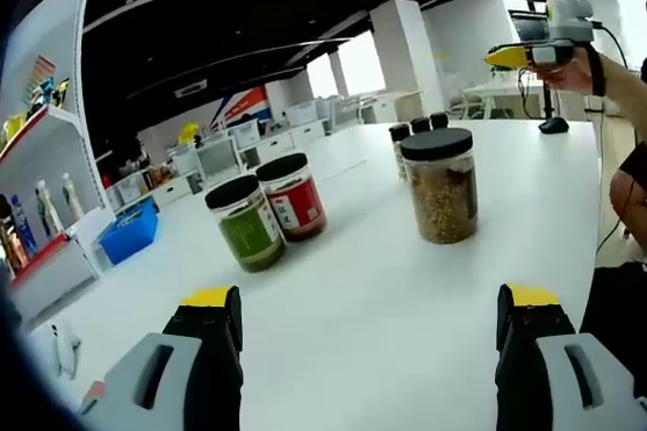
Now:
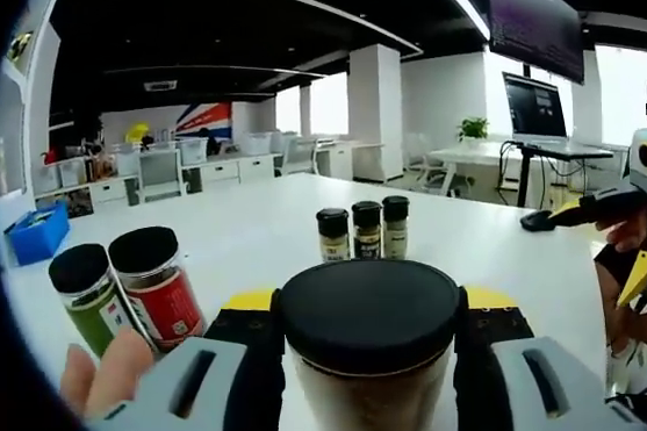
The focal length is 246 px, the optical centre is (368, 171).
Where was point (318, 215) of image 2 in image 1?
[390, 129]
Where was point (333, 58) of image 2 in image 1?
[355, 20]
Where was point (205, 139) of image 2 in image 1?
[254, 121]
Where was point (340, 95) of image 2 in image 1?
[370, 53]
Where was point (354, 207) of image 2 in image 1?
[412, 122]
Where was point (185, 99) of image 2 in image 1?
[218, 94]
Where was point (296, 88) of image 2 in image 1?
[325, 56]
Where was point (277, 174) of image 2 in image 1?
[329, 135]
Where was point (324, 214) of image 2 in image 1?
[393, 127]
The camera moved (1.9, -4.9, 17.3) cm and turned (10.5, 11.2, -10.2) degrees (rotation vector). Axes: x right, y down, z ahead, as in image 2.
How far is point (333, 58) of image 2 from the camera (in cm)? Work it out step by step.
In image 1: (355, 20)
Lens distortion: too large to triangulate
Depth ~ 492.4 cm
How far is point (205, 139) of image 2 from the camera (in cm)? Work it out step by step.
In image 1: (254, 121)
Lens distortion: too large to triangulate
Depth ~ 188.5 cm
